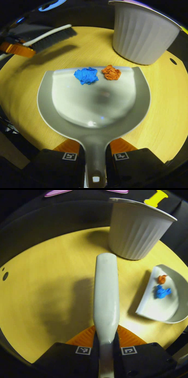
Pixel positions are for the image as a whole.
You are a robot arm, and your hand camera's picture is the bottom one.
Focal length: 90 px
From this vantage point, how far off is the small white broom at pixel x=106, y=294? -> Estimated at 10.8 centimetres.
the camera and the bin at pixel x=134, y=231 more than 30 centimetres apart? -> no
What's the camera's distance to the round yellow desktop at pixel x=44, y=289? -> Estimated at 23.0 centimetres.
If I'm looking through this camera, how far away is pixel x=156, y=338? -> Roughly 16.7 centimetres from the viewpoint.
